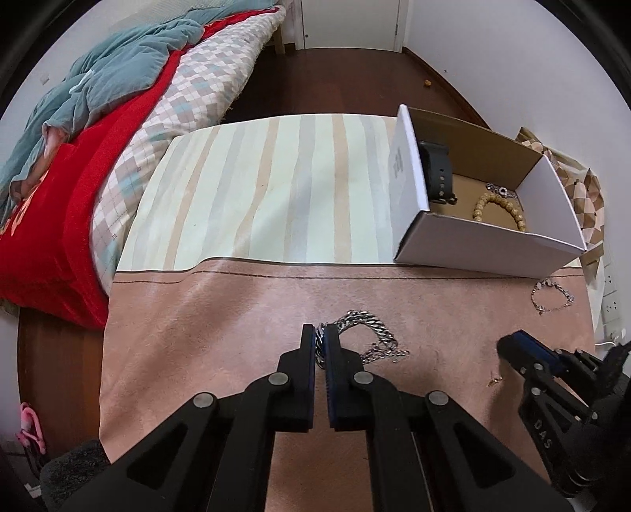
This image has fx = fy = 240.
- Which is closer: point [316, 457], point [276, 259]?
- point [316, 457]
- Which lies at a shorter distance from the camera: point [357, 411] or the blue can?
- can't see any blue can
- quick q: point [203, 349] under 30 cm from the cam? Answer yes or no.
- yes
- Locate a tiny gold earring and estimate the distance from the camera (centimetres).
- [493, 381], 14.2 cm
